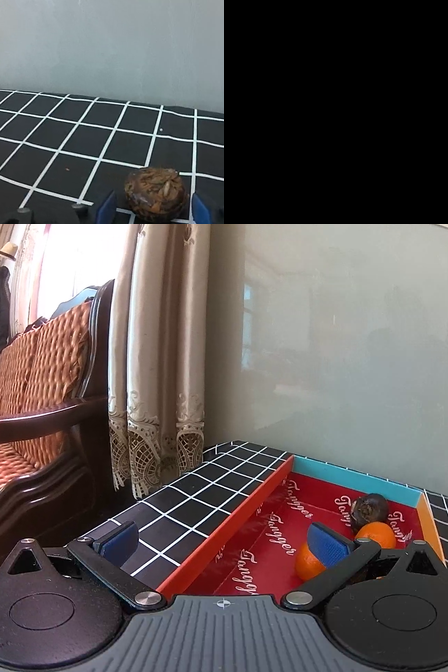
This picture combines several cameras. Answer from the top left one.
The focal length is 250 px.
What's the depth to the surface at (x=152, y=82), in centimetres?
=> About 31.9 centimetres
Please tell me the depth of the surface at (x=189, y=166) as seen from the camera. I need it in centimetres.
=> About 19.9 centimetres
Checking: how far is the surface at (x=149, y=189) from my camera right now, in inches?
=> About 5.8 inches
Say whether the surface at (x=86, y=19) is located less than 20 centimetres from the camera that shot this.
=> No
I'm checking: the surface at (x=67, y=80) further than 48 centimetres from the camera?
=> No
